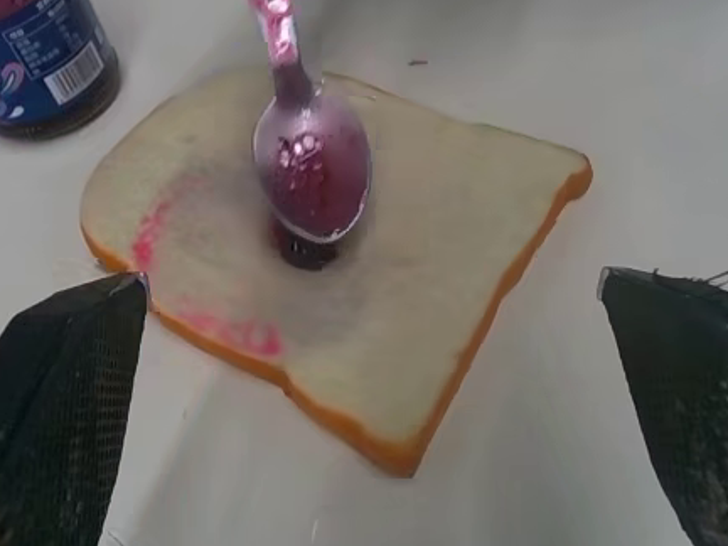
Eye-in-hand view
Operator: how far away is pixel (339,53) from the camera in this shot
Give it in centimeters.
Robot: Close to 24.4 cm.
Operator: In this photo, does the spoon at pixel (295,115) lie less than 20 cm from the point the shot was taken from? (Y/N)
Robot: Y
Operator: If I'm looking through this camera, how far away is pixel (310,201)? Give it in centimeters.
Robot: 15.9 cm from the camera.
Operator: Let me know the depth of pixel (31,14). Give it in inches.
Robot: About 7.8 in.
